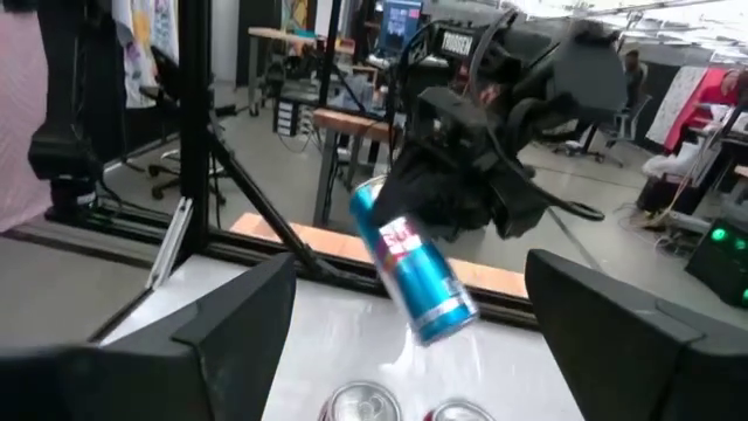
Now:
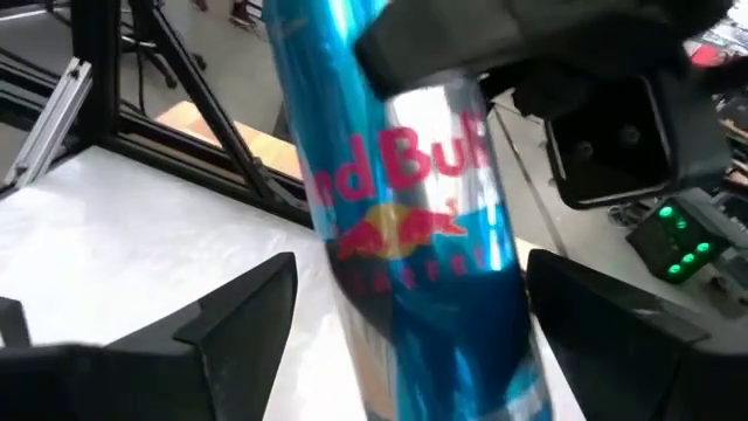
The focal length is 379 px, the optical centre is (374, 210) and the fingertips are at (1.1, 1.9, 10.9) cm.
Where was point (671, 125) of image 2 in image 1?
[503, 202]
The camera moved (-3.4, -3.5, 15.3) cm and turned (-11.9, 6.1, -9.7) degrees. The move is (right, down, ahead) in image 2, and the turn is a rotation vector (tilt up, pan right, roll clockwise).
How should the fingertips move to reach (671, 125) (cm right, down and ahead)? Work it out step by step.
Same point in image 1: (503, 202)
Lens distortion: small
Corrected for the turn = (503, 202) rotated by (11.9, -6.1, 9.7) degrees = (468, 142)
Shift in x = 468 - 671 = -203 px
Pixels from centre = 468 - 374 = 94 px
Depth = (focal length * move right - pixels from centre * move ahead) / shift = (379 * (-3.4) - 94 * 15.3) / (-203) = (-1288.6 - 1438.2) / (-203) = -2726.8 / (-203) = 13.4 cm
Right of the camera ≈ 10.7 cm
Down from the camera ≈ -3.0 cm
From the fingertips = (right, down, depth) - fingertips = (10.7, -3.0, 13.4) - (1.1, 1.9, 10.9) = (9.6, -4.9, 2.5) cm
If I closed now, would that point be between the fingertips? no
